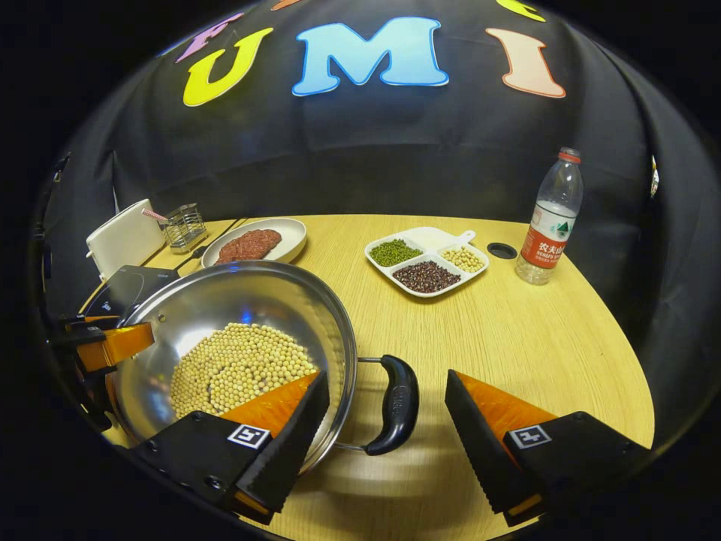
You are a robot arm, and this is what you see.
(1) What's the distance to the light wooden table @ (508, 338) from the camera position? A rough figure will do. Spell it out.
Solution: nine inches
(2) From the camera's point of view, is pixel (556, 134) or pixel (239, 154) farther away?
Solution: pixel (239, 154)
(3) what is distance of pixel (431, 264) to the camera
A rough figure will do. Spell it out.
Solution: fourteen inches
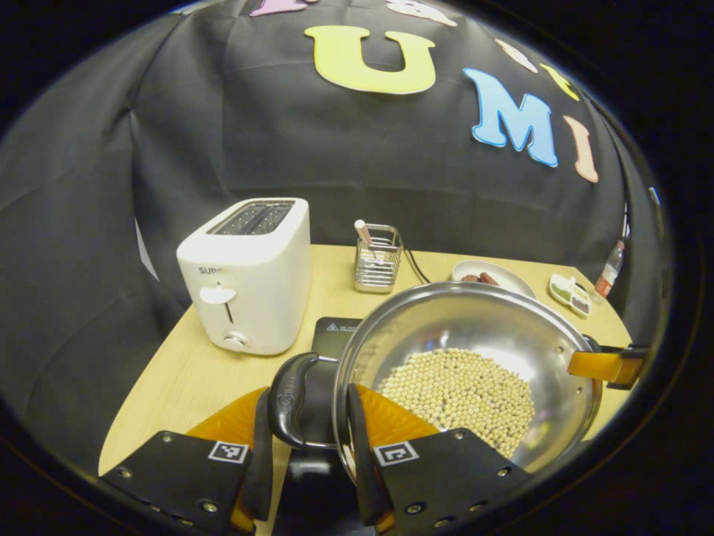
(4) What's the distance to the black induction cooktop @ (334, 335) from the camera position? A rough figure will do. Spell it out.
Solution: eleven inches
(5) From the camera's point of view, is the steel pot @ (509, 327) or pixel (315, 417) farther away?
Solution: the steel pot @ (509, 327)
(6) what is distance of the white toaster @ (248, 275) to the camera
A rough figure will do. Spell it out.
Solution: eight inches
